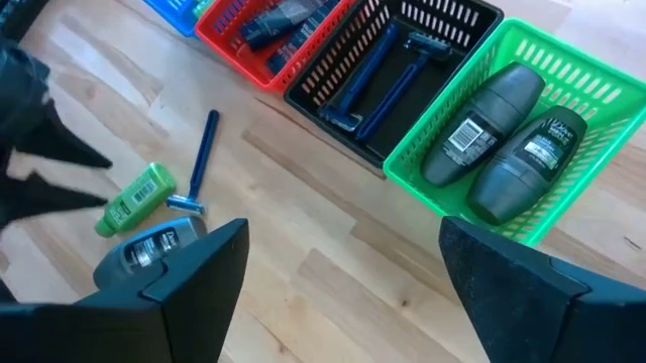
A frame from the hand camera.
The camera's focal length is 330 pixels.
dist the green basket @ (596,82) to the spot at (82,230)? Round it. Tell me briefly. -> About 52 centimeters.
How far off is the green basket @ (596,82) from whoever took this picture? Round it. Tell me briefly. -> Roughly 23 centimeters.
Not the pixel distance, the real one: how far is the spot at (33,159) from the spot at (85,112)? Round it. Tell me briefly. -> Around 10 centimeters.
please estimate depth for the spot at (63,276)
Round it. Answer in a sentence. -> The spot at (63,276) sits about 38 centimeters away.
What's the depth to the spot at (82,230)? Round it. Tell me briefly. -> Around 39 centimeters.
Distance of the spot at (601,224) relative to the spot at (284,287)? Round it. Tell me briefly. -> Somewhere around 27 centimeters.
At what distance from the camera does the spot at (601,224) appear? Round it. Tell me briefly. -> Somewhere near 25 centimeters.
